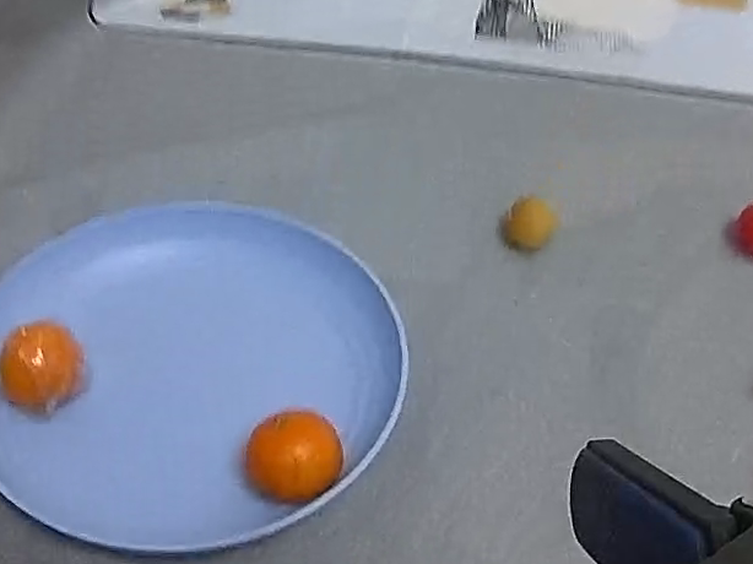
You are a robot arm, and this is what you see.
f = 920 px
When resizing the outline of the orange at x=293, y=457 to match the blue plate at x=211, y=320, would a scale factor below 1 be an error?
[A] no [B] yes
B
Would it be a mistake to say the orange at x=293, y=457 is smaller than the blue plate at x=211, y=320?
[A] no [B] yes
A
